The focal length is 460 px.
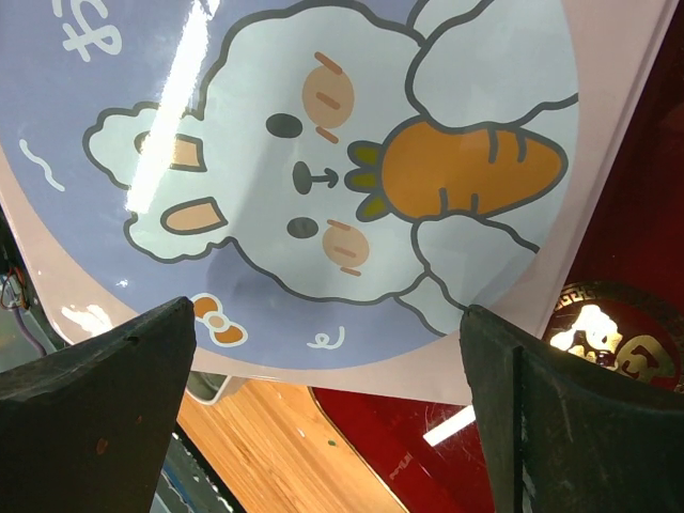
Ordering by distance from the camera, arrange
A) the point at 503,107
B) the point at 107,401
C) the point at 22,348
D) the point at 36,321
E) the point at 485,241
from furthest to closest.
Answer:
the point at 22,348, the point at 36,321, the point at 485,241, the point at 503,107, the point at 107,401

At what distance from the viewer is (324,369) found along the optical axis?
0.549 ft

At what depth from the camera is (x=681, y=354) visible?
140 mm

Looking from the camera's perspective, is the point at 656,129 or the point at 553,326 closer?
the point at 656,129

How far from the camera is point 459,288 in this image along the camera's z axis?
140 millimetres

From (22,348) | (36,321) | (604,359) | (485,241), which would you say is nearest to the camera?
(485,241)

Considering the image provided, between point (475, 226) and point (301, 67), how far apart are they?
6.3 centimetres

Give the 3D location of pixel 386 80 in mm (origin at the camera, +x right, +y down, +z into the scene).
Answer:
(11, -42, 110)

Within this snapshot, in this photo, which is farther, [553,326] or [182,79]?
[553,326]

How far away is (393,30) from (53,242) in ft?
0.414

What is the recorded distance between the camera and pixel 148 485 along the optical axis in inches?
3.33

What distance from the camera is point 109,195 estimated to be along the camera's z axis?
0.139m

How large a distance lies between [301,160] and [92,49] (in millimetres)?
60

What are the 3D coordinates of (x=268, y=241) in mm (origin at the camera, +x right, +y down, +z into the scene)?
(-22, -5, 141)

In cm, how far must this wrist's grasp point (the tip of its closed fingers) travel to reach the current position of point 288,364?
3.3

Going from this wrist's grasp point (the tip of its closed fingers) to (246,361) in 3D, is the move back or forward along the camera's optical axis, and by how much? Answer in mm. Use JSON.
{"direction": "forward", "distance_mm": 20}

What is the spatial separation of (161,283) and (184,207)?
0.032 meters

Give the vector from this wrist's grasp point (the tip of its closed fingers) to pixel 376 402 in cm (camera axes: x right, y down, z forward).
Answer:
(2.3, 5.7, 8.3)

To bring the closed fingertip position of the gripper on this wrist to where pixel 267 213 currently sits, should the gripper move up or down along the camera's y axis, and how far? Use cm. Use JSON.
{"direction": "up", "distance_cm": 3.0}

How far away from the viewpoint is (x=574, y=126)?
0.361ft

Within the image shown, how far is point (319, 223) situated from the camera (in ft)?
0.443

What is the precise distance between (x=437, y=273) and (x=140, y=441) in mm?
91

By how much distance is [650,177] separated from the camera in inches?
5.17

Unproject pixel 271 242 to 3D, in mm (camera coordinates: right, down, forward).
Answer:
(-21, -4, 141)

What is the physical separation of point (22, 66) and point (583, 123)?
14.5 centimetres

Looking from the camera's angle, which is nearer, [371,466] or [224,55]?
[224,55]

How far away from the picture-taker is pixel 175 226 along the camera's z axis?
0.142 meters
